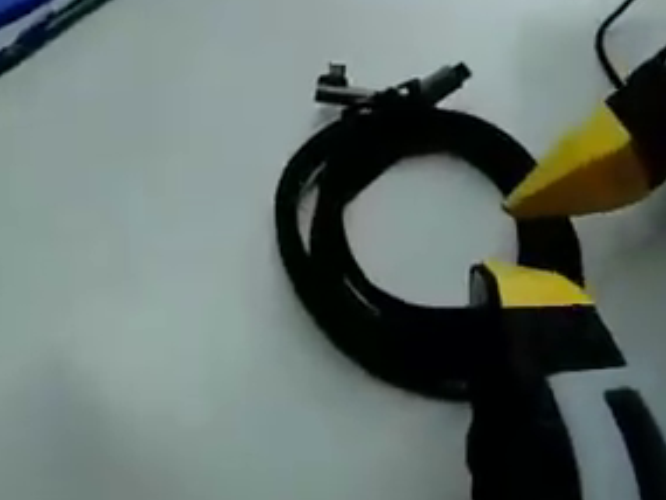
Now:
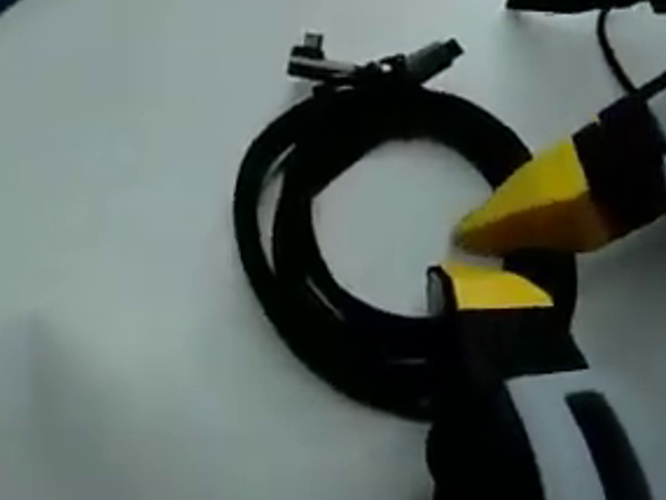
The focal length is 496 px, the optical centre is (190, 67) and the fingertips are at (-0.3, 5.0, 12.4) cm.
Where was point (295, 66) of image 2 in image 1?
[321, 93]
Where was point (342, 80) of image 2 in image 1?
[363, 104]
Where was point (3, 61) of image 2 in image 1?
[43, 97]
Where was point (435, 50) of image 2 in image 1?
[446, 73]
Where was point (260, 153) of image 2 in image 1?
[295, 170]
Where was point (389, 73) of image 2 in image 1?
[406, 96]
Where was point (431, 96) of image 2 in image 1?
[444, 115]
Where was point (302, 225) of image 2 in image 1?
[336, 230]
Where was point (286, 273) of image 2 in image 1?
[324, 273]
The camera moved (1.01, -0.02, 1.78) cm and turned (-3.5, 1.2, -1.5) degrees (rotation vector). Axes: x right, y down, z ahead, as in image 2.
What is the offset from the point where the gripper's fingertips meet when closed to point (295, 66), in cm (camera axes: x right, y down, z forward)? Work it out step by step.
In image 1: (321, 93)
Lens distortion: too large to triangulate
Estimated depth ~ 17.1 cm
Right of the camera = (x - centre x) * depth / focal length = (295 - 190) * 17.1 / 496 = 3.6 cm
Down from the camera = (y - centre y) * depth / focal length = (66 - 67) * 17.1 / 496 = 0.0 cm
Offset = (right, down, depth) - fingertips = (3.6, 0.0, 17.1) - (-0.3, 5.0, 12.4) = (3.9, -5.0, 4.7) cm
Between the fingers? no
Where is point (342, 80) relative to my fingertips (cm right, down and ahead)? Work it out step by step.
In image 1: (363, 104)
Lens distortion: small
Corrected for the turn = (363, 104) rotated by (3.5, -1.2, 1.5) degrees = (350, 78)
Shift in x = 350 - 342 = 8 px, too small to triangulate
Estimated depth ~ 16.4 cm
Right of the camera ~ 5.2 cm
Down from the camera ~ 0.4 cm
Offset = (right, down, depth) - fingertips = (5.2, 0.4, 16.4) - (-0.3, 5.0, 12.4) = (5.5, -4.6, 4.0) cm
Between the fingers? no
